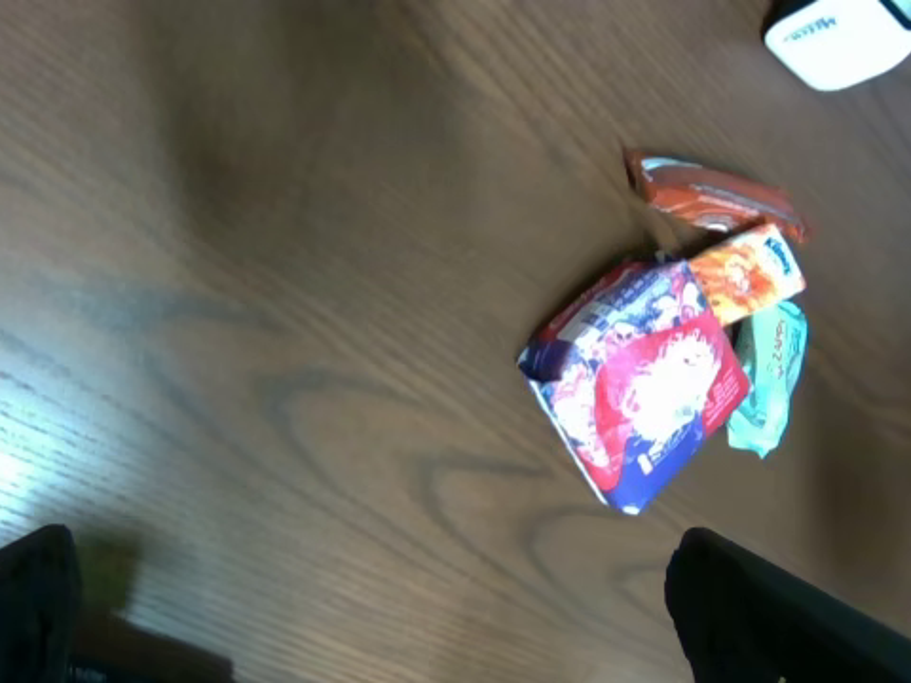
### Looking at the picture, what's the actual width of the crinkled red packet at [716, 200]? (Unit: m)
Looks like 0.039 meters.

